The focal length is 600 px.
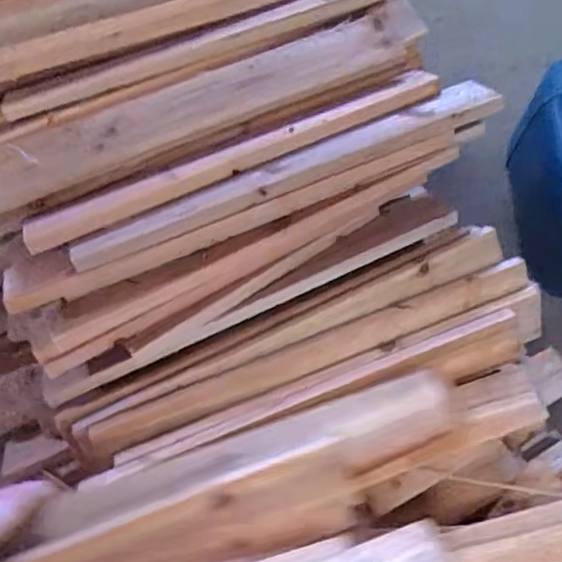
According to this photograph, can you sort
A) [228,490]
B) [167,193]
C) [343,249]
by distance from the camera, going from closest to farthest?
[228,490]
[167,193]
[343,249]

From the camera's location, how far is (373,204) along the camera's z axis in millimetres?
718

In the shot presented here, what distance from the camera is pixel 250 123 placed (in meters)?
0.706

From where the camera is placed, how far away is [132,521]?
0.526 m

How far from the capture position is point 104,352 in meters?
0.644

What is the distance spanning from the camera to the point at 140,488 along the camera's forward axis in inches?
22.31

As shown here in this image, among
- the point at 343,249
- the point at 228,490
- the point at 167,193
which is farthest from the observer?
the point at 343,249

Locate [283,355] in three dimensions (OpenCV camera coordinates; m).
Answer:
(0.003, 0.082, 0.658)

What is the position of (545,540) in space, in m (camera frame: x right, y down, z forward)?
(0.273, 0.267, 0.617)

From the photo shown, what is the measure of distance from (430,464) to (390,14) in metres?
0.543

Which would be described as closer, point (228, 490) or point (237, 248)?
point (228, 490)

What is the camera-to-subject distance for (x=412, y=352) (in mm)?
653

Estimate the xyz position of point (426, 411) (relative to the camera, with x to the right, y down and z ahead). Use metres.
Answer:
(0.152, 0.136, 0.624)

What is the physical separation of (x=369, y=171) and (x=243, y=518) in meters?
0.387

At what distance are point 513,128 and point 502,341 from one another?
2.697 ft

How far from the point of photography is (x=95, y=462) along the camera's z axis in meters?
0.617

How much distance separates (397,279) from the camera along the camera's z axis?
683 millimetres

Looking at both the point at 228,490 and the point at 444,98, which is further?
the point at 444,98

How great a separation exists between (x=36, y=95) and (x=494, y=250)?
0.567m

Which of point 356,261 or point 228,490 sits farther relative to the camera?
point 356,261

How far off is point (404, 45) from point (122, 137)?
1.200ft

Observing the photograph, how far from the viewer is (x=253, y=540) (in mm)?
548

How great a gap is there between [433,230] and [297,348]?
8.60 inches
